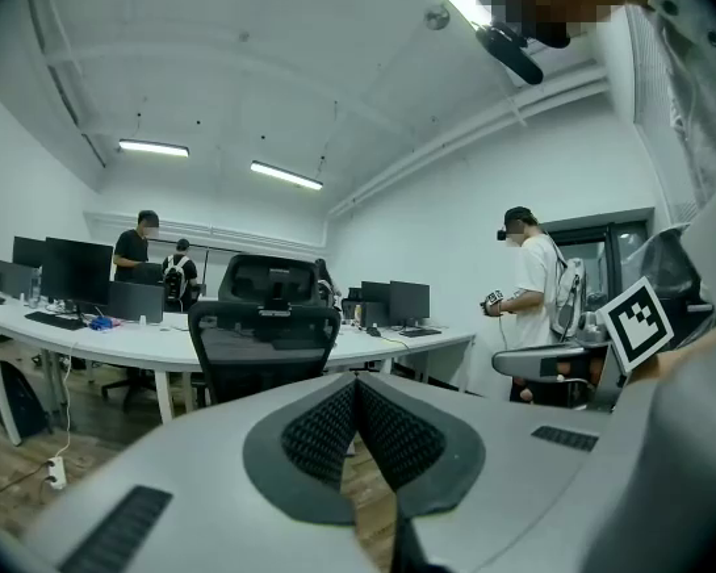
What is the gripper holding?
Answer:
Nothing
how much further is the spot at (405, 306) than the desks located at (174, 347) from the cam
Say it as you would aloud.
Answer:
One hundred twenty-one centimetres.
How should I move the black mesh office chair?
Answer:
Hold it by the sturdy frame of its backrest and roll it slowly, keeping clear of the desk.
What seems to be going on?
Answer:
People trying out handheld or wearable devices in an office
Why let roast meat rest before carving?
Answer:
Resting helps the meat keep more of its juices when it is cut.
